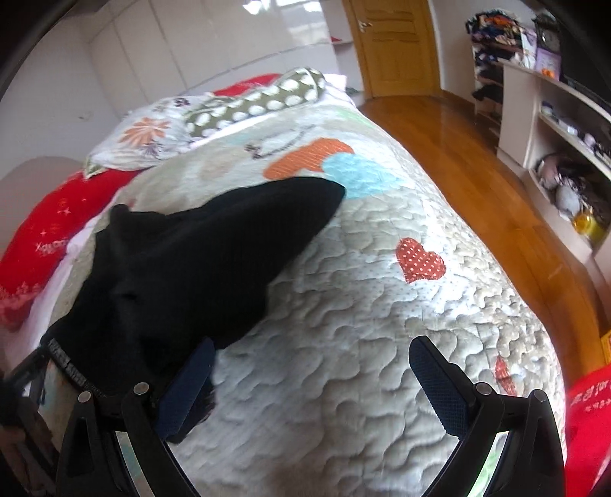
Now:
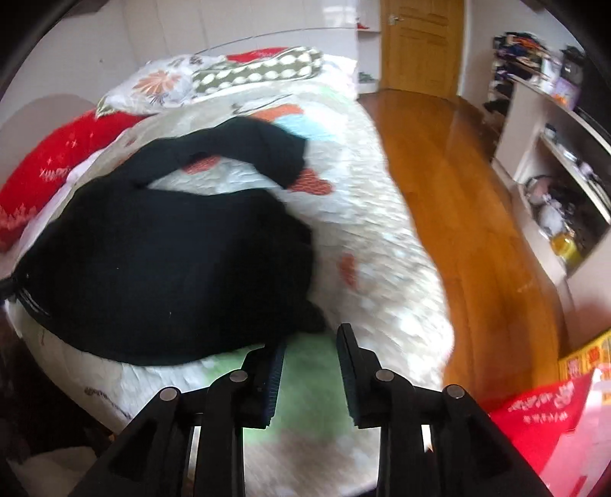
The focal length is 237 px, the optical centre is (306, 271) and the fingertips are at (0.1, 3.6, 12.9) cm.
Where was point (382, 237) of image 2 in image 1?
[506, 313]
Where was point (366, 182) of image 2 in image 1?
[460, 237]
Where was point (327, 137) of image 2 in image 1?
[397, 182]
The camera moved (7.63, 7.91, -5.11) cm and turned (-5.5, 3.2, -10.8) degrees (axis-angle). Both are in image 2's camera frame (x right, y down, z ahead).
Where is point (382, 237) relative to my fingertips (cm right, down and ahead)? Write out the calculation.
In image 1: (506, 313)
Lens distortion: too large to triangulate
Depth by eye ≈ 20.1 cm
Right of the camera ≈ 6.8 cm
Down from the camera ≈ -3.1 cm
From the fingertips = (right, down, depth) − fingertips = (6.8, -3.1, 20.1) − (0.1, 3.6, 12.9) = (6.7, -6.7, 7.2) cm
Between the fingers? no
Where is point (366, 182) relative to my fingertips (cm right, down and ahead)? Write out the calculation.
In image 1: (460, 237)
Lens distortion: too large to triangulate
Depth by eye ≈ 25.4 cm
Right of the camera ≈ 7.0 cm
Down from the camera ≈ -10.4 cm
From the fingertips = (right, down, depth) − fingertips = (7.0, -10.4, 25.4) − (0.1, 3.6, 12.9) = (6.9, -14.0, 12.5) cm
Between the fingers? no
